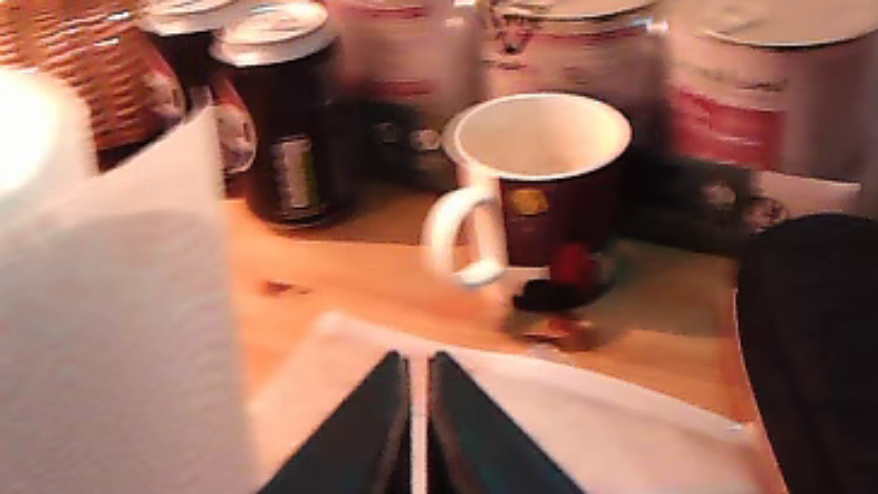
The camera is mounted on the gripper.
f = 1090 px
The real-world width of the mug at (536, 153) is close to 7 cm.
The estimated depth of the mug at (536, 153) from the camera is 55 cm.
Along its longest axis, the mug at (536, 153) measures 10 cm.
